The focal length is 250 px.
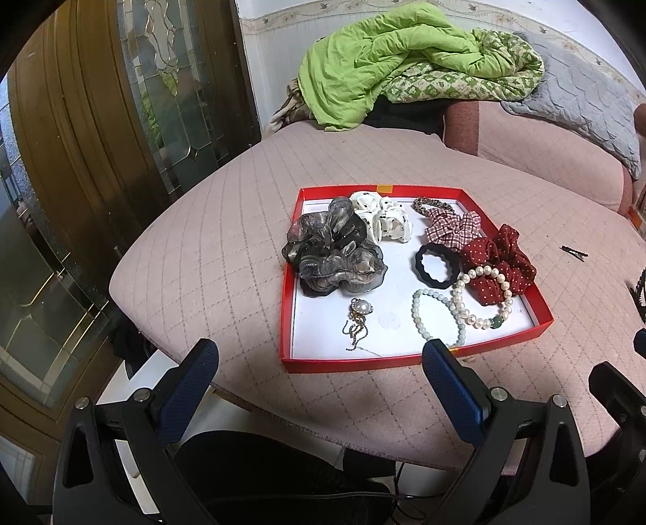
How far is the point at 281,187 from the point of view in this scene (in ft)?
1.410

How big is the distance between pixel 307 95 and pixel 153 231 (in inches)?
23.50

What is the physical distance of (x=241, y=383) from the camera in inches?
7.89

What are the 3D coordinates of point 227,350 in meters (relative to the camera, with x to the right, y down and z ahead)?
(-0.092, 0.078, 0.223)

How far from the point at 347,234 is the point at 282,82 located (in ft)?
3.622

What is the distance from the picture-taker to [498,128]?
0.483 metres

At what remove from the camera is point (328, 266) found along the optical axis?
20.6 cm

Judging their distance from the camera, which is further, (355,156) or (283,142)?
(283,142)

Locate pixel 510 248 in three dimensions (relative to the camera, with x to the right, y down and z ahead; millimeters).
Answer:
(206, -23, 212)

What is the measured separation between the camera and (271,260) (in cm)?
29.0

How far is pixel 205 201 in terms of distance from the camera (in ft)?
1.438

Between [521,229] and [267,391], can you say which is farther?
[521,229]

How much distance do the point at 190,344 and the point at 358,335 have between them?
6.95 inches

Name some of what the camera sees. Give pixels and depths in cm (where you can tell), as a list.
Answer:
- pale bead bracelet [438,317]
- pearl bracelet [481,301]
- plaid scrunchie [454,228]: 26.3 cm
- black hair tie [436,267]
- glass-panelled wooden door [121,133]
- pearl brooch [359,309]: 21.7 cm

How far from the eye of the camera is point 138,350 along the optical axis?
0.513 metres

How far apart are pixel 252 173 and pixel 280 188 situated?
0.405 feet

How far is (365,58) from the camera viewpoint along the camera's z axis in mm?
537

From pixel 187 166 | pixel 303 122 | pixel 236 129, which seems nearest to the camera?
pixel 303 122
